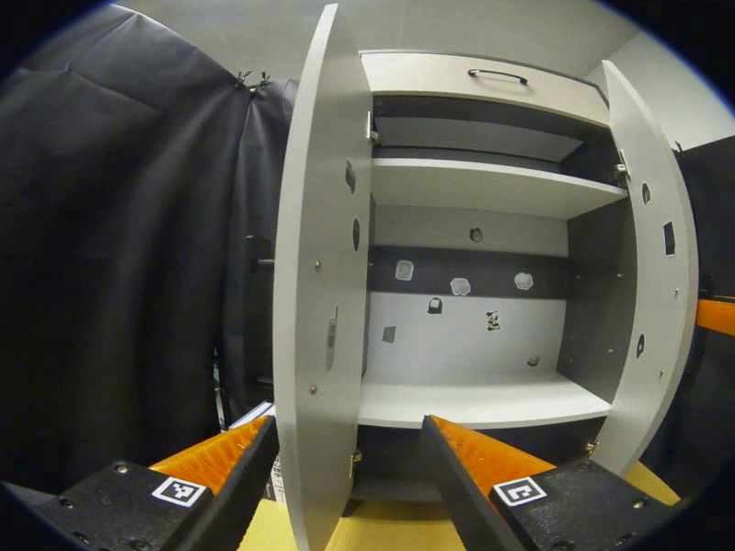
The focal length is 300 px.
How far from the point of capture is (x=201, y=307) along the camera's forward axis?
0.726 metres

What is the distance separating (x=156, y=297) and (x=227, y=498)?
0.683m

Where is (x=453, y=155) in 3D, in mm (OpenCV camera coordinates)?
(218, -343, 665)

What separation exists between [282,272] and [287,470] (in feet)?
0.488

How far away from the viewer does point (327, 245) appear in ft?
0.694

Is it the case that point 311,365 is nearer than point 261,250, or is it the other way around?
point 311,365

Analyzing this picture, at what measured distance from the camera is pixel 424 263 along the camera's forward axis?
0.669 metres

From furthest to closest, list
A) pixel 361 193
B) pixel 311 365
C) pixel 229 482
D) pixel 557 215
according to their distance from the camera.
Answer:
pixel 557 215
pixel 361 193
pixel 311 365
pixel 229 482

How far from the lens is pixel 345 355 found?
284 mm

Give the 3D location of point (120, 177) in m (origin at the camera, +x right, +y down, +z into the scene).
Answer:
(-0.516, -0.248, 0.424)

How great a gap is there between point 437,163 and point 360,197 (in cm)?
18.8

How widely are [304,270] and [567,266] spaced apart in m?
0.696

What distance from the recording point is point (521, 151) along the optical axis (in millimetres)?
594

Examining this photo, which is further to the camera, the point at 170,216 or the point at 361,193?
the point at 170,216

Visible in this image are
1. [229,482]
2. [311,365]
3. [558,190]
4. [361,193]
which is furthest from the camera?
[558,190]

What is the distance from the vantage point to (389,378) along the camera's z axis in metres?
0.598

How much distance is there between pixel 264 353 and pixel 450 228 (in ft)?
2.113

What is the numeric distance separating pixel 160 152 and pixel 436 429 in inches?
31.15

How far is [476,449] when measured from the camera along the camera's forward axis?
99 mm

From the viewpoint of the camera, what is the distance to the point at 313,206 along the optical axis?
17.8 cm

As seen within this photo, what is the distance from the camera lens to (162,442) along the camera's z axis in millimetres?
503

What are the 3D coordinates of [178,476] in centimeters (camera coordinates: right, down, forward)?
(-6.7, 8.1, 6.4)

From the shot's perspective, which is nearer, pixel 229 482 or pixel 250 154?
pixel 229 482
